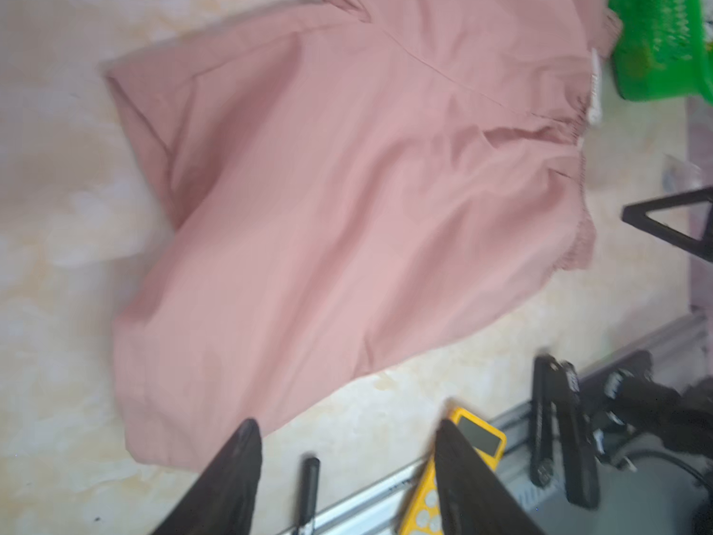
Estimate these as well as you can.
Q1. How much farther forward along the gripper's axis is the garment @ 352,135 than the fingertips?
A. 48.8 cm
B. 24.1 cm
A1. B.

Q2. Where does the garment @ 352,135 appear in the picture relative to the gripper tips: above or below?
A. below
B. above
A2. B.

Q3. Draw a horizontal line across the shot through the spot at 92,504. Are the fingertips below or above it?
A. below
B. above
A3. B.

